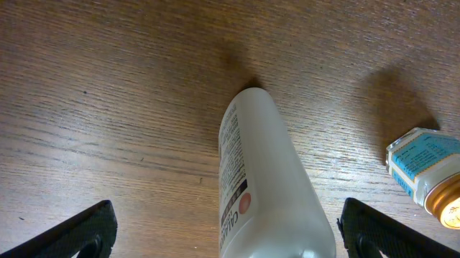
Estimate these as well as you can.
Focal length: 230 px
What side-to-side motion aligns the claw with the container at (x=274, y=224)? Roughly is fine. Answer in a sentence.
The sideways correction needed to align the end effector with the container at (x=274, y=224) is 15mm to the right.
